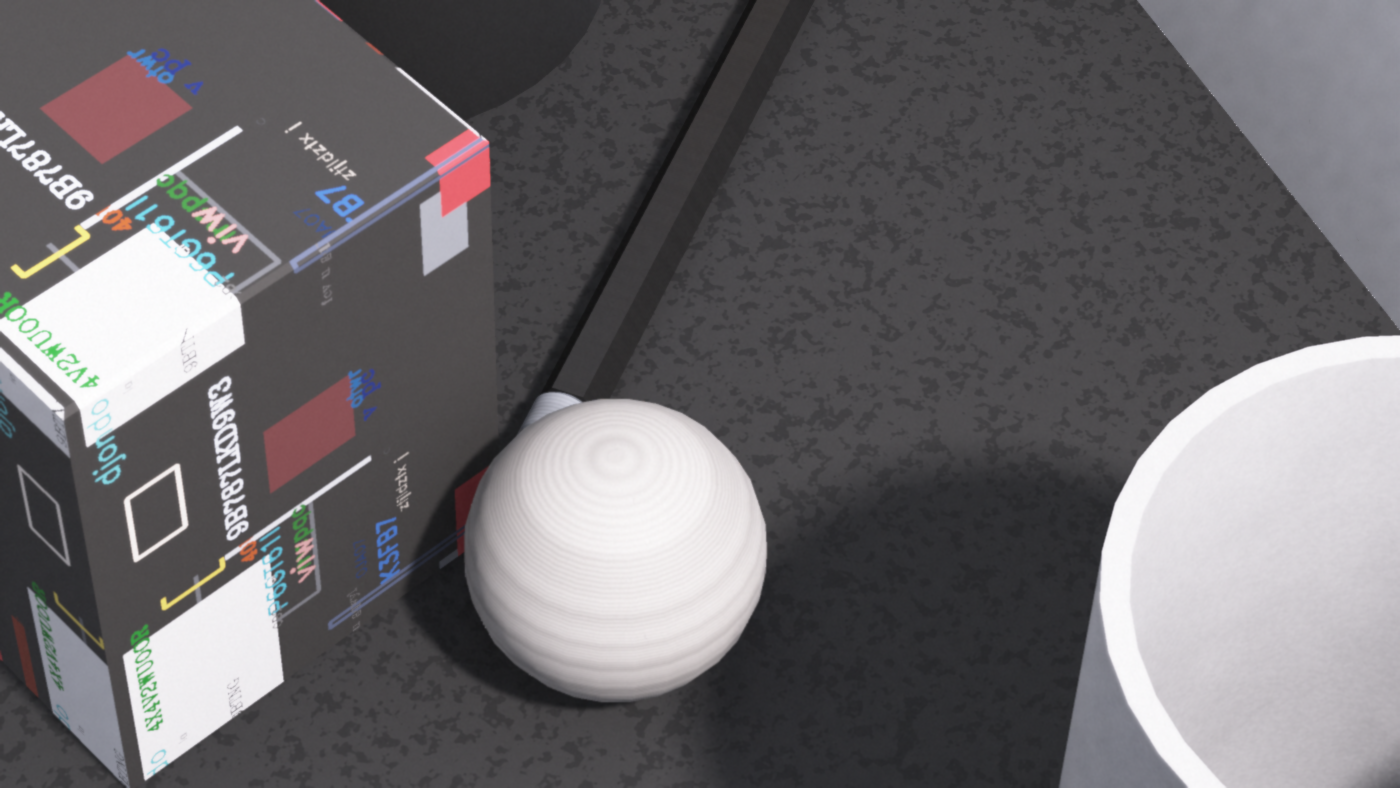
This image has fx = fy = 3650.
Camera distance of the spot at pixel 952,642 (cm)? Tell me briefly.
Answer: I'd say 49.7 centimeters.
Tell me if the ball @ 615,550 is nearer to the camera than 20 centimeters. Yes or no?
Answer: no
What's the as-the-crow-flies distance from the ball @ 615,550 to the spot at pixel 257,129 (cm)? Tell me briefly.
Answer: They're about 6.9 centimeters apart.
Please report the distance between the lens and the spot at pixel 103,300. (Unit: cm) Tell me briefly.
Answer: 42.7 centimeters from the camera.
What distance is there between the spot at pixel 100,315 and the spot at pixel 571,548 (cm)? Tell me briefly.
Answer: Around 7.0 centimeters, point to point.
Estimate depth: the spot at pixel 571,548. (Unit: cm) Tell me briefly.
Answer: Looks like 46.1 centimeters.
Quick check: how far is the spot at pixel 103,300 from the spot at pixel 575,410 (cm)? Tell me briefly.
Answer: Somewhere around 7.3 centimeters.
